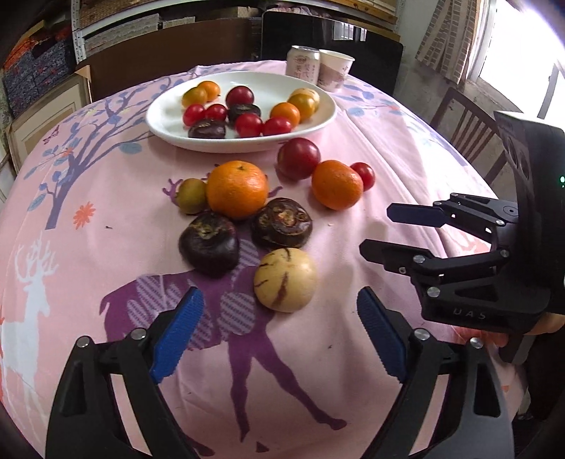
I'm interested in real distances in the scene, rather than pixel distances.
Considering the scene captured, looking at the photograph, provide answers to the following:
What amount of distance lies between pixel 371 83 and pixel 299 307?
4.928ft

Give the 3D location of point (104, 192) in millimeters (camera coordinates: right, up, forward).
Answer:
(-186, 42, 173)

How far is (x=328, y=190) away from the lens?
16.5 cm

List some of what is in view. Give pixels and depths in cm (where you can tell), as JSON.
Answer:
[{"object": "pale striped fruit", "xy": [285, 279], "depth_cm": 11.7}, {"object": "white plate", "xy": [170, 122], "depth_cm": 23.5}, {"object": "small green-yellow fruit", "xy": [190, 196], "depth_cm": 15.4}, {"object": "dark red plum", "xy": [298, 158], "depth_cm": 17.6}, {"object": "small red tomato", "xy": [364, 175]}]

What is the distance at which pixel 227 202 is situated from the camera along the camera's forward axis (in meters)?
0.145

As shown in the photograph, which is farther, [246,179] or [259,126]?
[259,126]

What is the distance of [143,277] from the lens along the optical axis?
0.444ft

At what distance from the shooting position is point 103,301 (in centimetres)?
11.9

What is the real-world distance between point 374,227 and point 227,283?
13.3cm

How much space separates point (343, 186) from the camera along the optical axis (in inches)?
6.42

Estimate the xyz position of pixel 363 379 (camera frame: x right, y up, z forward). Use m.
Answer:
(0.055, -0.097, 0.112)

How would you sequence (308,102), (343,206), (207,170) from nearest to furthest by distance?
(343,206) → (207,170) → (308,102)

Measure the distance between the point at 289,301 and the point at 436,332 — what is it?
0.420 feet

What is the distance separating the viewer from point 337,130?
0.892 ft

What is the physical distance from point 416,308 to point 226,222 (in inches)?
6.31

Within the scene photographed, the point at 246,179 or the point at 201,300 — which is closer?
the point at 201,300

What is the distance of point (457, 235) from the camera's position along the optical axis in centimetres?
18.9

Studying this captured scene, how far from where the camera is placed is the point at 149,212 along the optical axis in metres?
0.166
